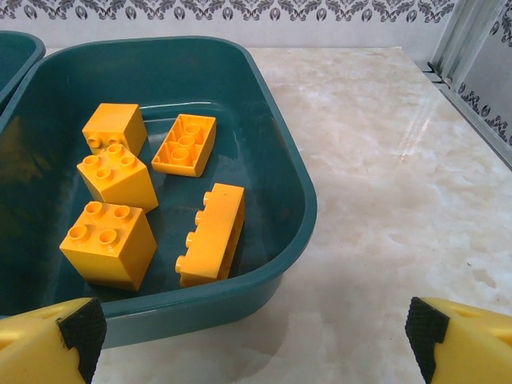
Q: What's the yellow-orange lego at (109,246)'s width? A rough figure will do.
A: 5 centimetres
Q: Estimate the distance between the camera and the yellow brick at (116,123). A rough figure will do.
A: 24 centimetres
